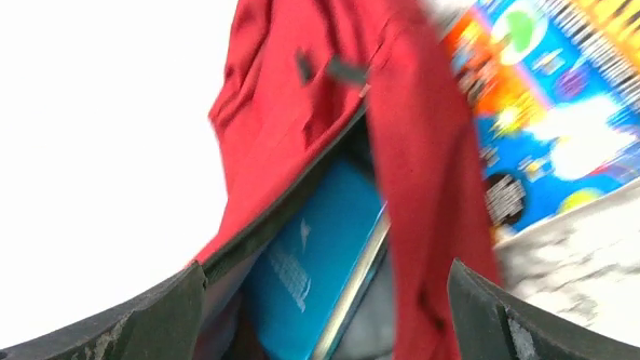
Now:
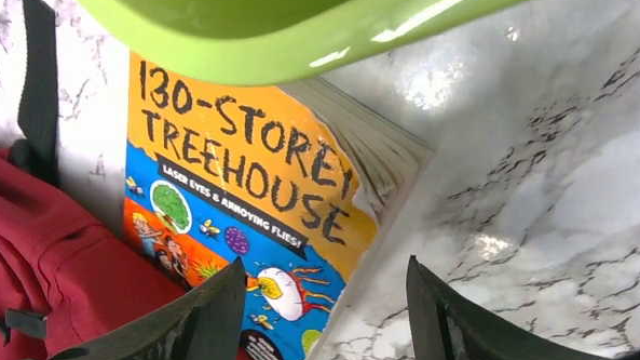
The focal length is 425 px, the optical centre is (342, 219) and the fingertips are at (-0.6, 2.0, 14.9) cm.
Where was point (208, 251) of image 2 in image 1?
[524, 87]
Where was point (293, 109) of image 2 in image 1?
out of view
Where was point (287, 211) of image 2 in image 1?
out of view
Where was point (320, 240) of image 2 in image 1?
out of view
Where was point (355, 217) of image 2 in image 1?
out of view
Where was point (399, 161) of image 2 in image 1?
out of view
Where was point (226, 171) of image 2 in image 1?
[621, 8]
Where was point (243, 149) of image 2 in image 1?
out of view
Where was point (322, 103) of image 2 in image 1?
out of view
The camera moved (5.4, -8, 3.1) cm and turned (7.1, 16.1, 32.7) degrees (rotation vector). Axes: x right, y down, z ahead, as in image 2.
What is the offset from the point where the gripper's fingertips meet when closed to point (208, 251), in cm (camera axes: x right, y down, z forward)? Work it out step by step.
In image 1: (524, 87)
Lens distortion: small
Corrected for the turn = (524, 87) rotated by (-7.1, -16.1, -32.7) degrees = (321, 107)
Shift in y = 107 - 251 = -144 px
Pixels from centre = 107 - 219 = -112 px
Depth = (focal length * move down - pixels from centre * move ahead) / shift = (425 * (-8) - (-112) * 3.1) / (-144) = (-3400 - (-347.2)) / (-144) = -3052.8 / (-144) = 21.2 cm
Right of the camera = (x - centre x) * depth / focal length = (208 - 342) * 21.2 / 425 = -6.7 cm
Down from the camera = (y - centre y) * depth / focal length = (251 - 219) * 21.2 / 425 = 1.6 cm
Offset = (right, down, depth) - fingertips = (-6.7, 1.6, 21.2) - (-0.6, 2.0, 14.9) = (-6.1, -0.4, 6.3) cm
Between the fingers? no
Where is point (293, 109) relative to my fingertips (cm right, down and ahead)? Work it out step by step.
In image 1: out of view, so can't triangulate
Depth by eye ≈ 14.7 cm
Right of the camera = (x - centre x) * depth / focal length = (293 - 342) * 14.7 / 425 = -1.7 cm
Down from the camera = (y - centre y) * depth / focal length = (109 - 219) * 14.7 / 425 = -3.8 cm
Offset = (right, down, depth) - fingertips = (-1.7, -3.8, 14.7) - (-0.6, 2.0, 14.9) = (-1.1, -5.8, -0.2) cm
Between the fingers? no
